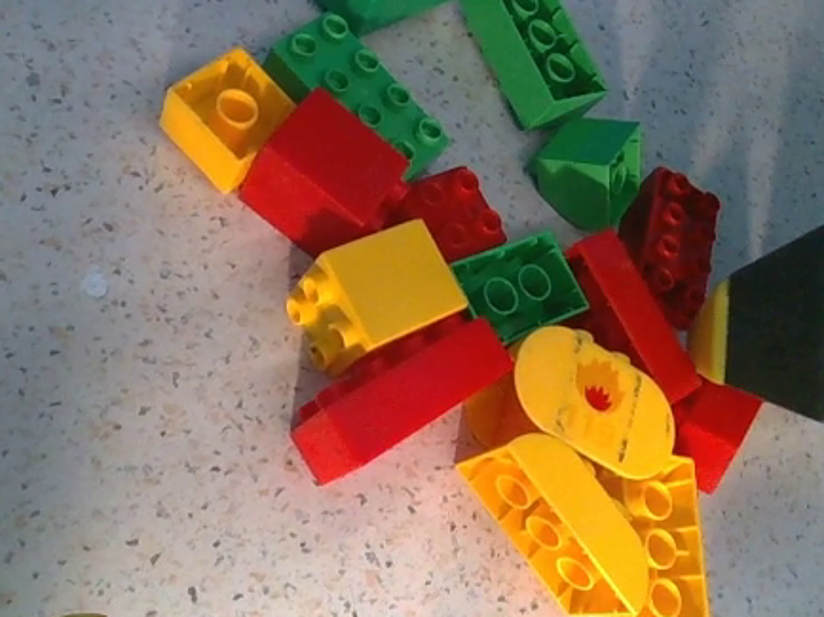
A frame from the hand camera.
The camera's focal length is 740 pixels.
Which side of the yellow lego at pixel <378, 287>, left or right, should a spoon go if it must sit between the yellow lego at pixel <378, 287> and the green brick at pixel <526, 37> in the picture?
[a] left [b] right
[b]
Suppose the frame were flipped horizontally; would the yellow lego at pixel <378, 287> then be rightward of the green brick at pixel <526, 37>?
[a] no [b] yes
[b]
